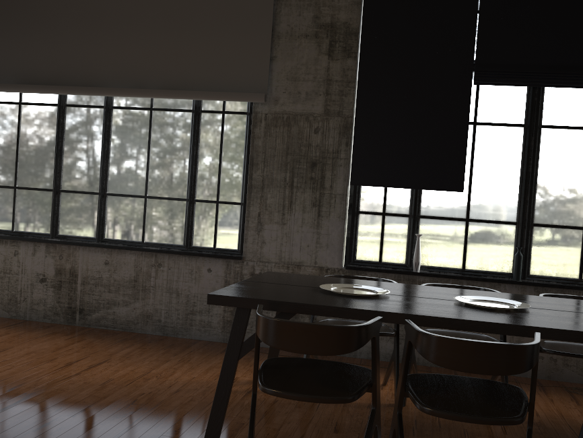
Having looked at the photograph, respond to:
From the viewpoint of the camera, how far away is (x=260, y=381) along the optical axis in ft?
11.3

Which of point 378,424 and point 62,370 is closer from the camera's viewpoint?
point 378,424

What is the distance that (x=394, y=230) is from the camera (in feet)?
21.4

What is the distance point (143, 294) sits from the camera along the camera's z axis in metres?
7.03

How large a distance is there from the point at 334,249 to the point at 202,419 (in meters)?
2.70

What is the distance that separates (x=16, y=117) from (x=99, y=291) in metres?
2.40

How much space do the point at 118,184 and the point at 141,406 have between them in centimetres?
333

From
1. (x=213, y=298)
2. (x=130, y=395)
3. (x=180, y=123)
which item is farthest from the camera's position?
(x=180, y=123)

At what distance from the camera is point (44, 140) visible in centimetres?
739

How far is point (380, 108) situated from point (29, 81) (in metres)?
4.19

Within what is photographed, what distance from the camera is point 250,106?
22.4ft

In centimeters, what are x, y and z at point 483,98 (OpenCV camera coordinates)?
(205, -128, 633)

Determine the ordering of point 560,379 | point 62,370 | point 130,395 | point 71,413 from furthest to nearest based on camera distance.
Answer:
point 560,379
point 62,370
point 130,395
point 71,413

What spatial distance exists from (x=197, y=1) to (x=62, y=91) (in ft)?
6.25

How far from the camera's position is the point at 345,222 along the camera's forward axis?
6551 mm

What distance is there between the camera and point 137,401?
15.4ft

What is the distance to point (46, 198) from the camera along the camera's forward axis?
739 cm

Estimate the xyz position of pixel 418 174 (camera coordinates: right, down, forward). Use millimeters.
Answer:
(1367, -475, 6393)

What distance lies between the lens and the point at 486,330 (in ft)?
11.6

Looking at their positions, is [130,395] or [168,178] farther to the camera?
[168,178]

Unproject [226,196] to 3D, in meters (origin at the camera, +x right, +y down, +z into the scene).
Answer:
(-0.75, -0.26, 6.92)

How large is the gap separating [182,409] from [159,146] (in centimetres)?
349

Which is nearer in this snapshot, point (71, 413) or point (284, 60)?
point (71, 413)
